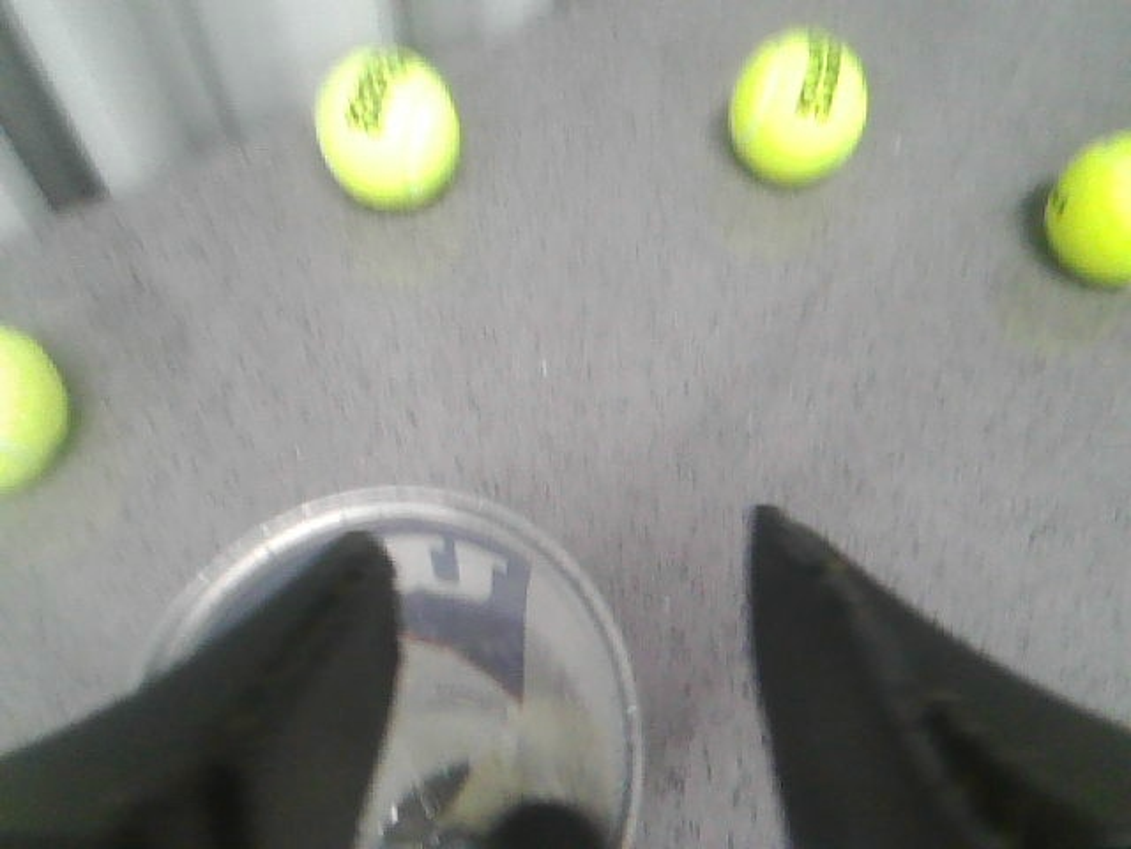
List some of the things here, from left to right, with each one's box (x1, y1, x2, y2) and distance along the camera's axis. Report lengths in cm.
yellow tennis ball: [0, 325, 69, 492], 32.2 cm
yellow tennis ball: [315, 48, 459, 209], 39.7 cm
yellow tennis ball: [730, 28, 868, 186], 41.9 cm
yellow tennis ball: [1044, 131, 1131, 287], 41.1 cm

